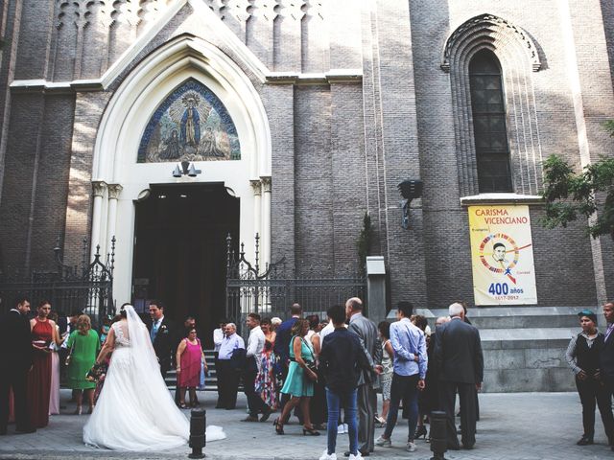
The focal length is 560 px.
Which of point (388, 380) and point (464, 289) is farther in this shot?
point (464, 289)

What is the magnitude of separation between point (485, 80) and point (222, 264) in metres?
10.6

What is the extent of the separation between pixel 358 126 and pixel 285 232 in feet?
12.7

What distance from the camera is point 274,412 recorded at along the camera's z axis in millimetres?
10422

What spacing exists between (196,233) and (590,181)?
13.3m

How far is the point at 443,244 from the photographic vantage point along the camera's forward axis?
600 inches

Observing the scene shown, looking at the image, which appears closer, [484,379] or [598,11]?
[484,379]

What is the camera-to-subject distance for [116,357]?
752cm

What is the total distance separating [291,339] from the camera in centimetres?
862

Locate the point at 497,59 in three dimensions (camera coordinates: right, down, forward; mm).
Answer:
(5811, -5196, 17000)

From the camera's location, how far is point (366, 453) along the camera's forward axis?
21.5ft

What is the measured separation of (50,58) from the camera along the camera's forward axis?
1758 cm

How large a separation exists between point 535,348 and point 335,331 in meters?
8.42

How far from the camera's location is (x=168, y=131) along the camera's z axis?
17500 mm

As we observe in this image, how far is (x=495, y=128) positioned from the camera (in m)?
16.6

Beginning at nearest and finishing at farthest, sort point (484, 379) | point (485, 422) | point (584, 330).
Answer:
point (584, 330), point (485, 422), point (484, 379)

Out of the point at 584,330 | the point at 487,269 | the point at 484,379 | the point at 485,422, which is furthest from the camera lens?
the point at 487,269

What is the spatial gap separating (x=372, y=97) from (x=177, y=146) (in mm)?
6181

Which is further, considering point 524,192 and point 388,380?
point 524,192

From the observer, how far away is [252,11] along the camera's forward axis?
1767cm

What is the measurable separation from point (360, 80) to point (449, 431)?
1202cm

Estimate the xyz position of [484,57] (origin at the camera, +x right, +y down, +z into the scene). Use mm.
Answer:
(5436, -5289, 17109)

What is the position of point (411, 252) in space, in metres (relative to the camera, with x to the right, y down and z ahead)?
(2.69, 0.58, 14.41)
